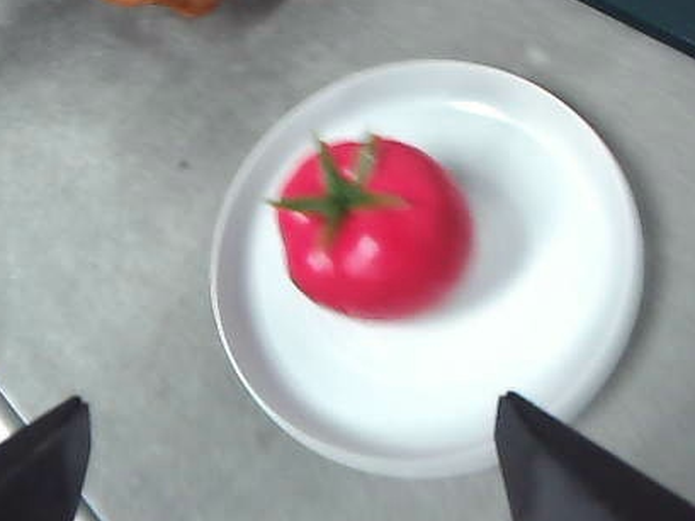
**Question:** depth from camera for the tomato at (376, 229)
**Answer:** 294 millimeters.

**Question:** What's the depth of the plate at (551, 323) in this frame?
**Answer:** 324 millimeters.

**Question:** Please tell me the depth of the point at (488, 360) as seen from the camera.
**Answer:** 326 millimeters.

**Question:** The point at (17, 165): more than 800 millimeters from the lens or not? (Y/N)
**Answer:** N.

